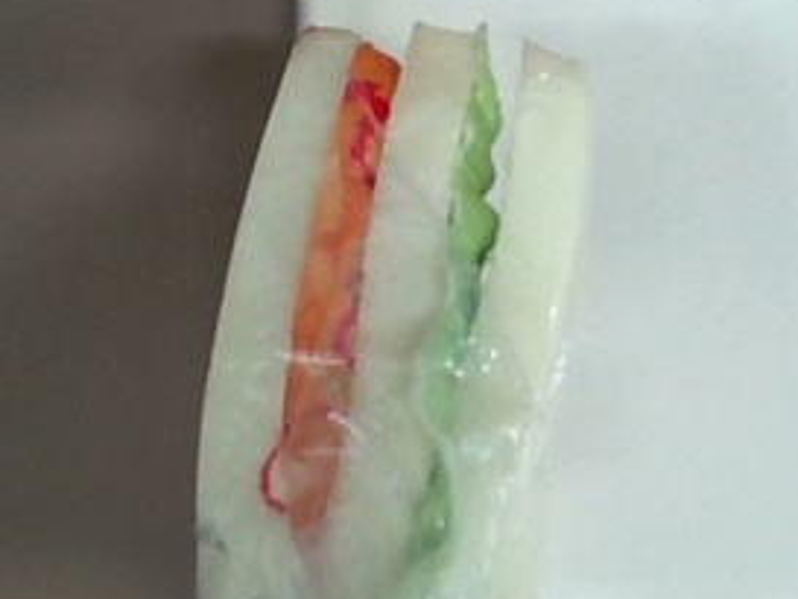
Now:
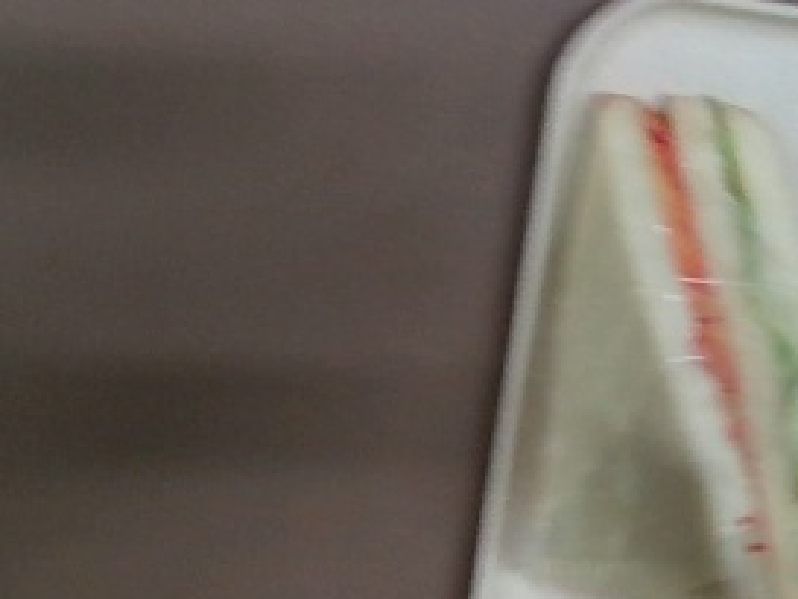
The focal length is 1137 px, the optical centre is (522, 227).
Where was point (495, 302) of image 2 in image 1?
hidden
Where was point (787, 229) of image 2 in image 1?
[643, 86]
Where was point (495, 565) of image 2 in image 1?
hidden
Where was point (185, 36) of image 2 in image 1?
out of view
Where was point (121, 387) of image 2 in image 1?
out of view
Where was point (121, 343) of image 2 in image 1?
out of view
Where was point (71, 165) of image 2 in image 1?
out of view
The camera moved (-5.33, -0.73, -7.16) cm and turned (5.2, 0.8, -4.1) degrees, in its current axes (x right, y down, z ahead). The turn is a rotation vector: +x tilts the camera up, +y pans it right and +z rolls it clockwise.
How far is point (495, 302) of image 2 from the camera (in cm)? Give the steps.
Match in image 1: hidden, so can't triangulate
Depth ≈ 33.8 cm
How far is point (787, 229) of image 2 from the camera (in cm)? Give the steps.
Match in image 1: (643, 86)
Lens distortion: small
With the camera's turn undone = (643, 86) rotated by (-5.2, -0.8, 4.1) degrees = (632, 198)
Shift in x = 632 − 787 = -155 px
Pixels from centre = 632 − 522 = 110 px
Depth = (focal length × move right − pixels from centre × move ahead) ÷ shift = (1137 × (-5.33) − 110 × (-7.16)) ÷ (-155) = (-6060.21 − (-787.6)) ÷ (-155) = -5272.61 ÷ (-155) = 34.0 cm
